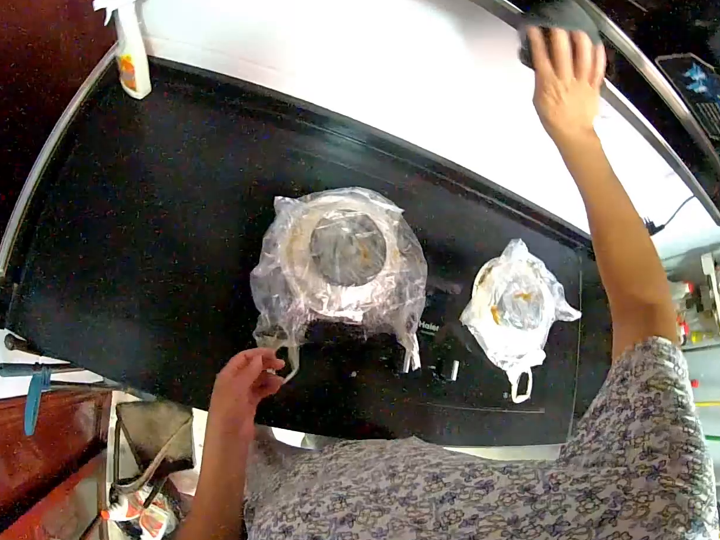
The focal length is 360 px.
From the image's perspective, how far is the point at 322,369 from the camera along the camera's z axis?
67.7cm

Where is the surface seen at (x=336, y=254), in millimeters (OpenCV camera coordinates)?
(-39, -26, 602)

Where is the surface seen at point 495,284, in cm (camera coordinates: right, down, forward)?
(28.0, 3.1, 71.1)

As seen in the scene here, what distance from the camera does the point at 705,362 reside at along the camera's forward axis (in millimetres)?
734

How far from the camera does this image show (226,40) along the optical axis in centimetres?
54.9

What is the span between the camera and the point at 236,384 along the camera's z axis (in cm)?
39.5

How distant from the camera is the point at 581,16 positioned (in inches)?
9.13

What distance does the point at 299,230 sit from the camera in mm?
608

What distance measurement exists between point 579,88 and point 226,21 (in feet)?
1.964

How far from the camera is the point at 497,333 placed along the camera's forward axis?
70.2 centimetres

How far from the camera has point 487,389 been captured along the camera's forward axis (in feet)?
2.340

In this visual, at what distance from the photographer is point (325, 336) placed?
63.6cm

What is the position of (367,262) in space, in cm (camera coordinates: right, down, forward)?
(1.3, -1.3, 62.8)
